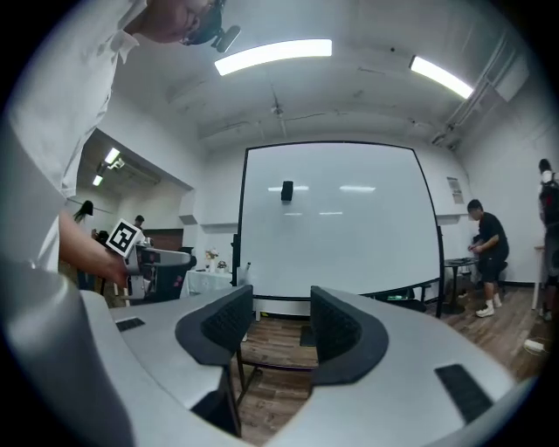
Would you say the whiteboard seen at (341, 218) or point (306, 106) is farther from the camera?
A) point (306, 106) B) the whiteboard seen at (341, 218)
A)
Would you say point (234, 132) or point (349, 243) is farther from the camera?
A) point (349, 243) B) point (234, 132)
B)
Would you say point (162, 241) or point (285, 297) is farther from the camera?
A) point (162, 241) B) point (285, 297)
A)
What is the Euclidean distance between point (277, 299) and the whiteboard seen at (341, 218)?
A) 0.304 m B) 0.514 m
B)
